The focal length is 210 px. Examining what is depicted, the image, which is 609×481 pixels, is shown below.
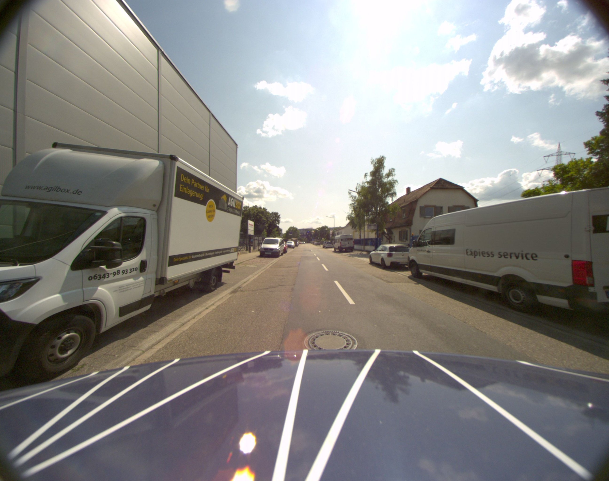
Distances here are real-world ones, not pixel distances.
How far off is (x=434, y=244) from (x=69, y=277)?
29.9 ft

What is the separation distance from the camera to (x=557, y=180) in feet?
34.6

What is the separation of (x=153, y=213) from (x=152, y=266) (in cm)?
94

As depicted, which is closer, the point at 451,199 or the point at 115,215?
the point at 115,215

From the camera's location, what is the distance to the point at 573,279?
3769mm

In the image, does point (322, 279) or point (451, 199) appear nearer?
point (322, 279)

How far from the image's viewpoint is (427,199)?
86.7 ft

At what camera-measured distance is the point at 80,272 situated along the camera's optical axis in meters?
2.60

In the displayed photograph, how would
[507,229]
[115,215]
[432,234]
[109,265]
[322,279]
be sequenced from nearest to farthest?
[109,265], [115,215], [507,229], [432,234], [322,279]

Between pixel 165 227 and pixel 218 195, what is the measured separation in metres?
2.28

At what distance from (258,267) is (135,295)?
9995 mm

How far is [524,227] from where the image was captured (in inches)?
181

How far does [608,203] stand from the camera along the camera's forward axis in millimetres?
3626

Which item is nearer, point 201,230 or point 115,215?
point 115,215

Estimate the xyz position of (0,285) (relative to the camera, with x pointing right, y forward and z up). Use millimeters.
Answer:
(-3072, 2152, -428)

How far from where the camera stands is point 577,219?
3736 millimetres

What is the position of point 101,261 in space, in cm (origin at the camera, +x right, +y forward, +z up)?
(-257, 269, -23)

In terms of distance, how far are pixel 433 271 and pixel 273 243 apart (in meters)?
16.6

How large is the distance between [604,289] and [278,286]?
754 centimetres

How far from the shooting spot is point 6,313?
6.81ft

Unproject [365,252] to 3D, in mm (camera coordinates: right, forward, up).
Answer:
(8049, 28915, -1280)

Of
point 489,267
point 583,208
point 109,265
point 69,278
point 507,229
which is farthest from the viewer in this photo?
point 489,267

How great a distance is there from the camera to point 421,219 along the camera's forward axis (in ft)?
87.0
